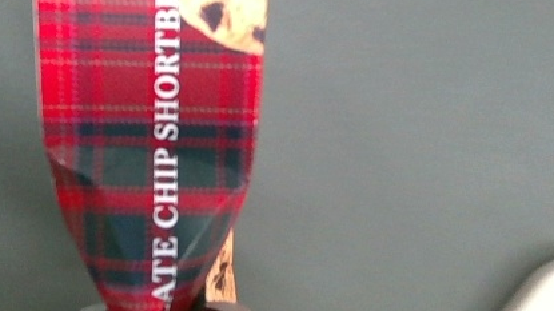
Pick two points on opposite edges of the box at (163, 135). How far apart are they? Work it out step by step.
True size ≈ 3.9 cm
Opposite edges: (44, 141), (255, 132)
Size in the image = √((255 - 44)² + (141 - 132)²) = 211 px
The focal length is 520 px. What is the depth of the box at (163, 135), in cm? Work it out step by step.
Distance = focal length × true size / size in the image = 520 × 3.9 / 211 = 9.6 cm
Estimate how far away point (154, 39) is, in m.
0.091
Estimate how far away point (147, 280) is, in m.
0.098
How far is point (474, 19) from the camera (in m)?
0.238
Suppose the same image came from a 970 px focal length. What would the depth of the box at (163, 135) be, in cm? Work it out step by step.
Distance = focal length × true size / size in the image = 970 × 3.9 / 211 = 17.9 cm
